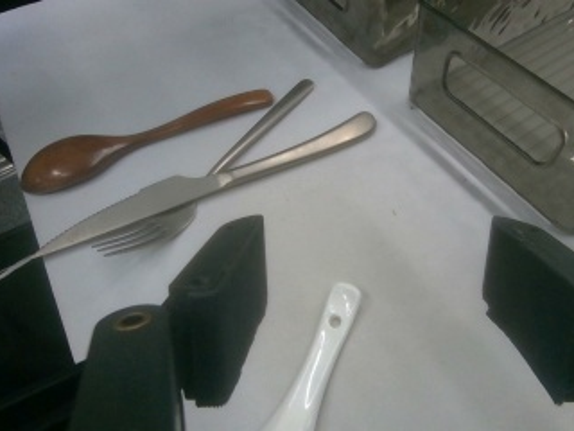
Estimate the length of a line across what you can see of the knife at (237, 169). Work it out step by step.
Actual span ≈ 22.9 cm
Edge pixels: (38, 250), (371, 116)
Span in the image = sqrt((371 - 38)^2 + (250 - 116)^2) = 359 px
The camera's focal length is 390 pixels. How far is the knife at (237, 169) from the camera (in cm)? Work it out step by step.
Depth = focal length * actual span / span in the image = 390 * 22.9 / 359 = 24.9 cm
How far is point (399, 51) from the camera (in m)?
0.312
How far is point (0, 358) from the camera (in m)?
0.252
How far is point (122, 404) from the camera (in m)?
0.050
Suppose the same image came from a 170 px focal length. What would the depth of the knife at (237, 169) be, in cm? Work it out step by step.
Depth = focal length * actual span / span in the image = 170 * 22.9 / 359 = 10.8 cm
